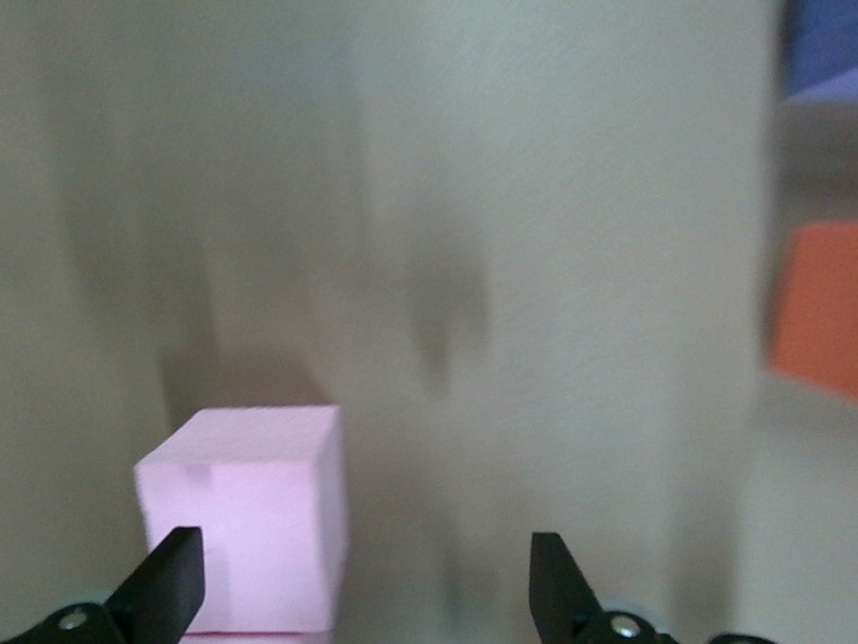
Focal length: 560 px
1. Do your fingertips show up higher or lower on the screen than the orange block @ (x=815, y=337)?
lower
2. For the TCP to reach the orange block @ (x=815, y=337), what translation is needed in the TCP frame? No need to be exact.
16 cm right, 6 cm up and 5 cm forward
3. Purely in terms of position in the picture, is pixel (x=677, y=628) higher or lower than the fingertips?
lower
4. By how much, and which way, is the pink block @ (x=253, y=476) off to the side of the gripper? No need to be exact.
4 cm left
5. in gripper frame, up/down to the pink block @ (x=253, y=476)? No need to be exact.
2 cm up
